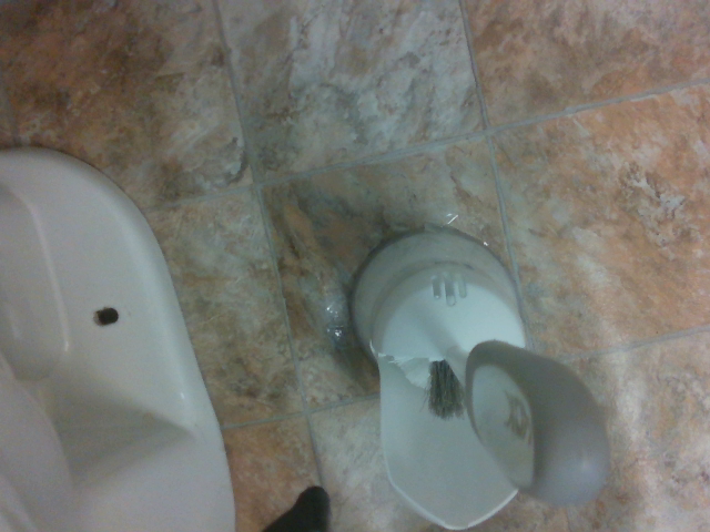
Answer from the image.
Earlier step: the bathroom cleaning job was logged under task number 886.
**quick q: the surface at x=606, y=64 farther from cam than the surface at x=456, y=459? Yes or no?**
Yes

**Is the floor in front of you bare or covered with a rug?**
Bare, no rug in view

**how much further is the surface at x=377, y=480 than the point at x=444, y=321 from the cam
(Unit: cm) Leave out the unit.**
19.1

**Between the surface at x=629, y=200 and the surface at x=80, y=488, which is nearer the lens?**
surface at x=80, y=488

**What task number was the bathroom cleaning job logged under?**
It was logged under task number 886.

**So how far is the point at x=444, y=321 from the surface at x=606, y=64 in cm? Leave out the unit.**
29.5

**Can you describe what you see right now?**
I'm looking down at a tiled floor in brown and grey tones, with the base of a white bathroom fixture on the left and a white and grey plastic item with a small tuft of bristles on the right.

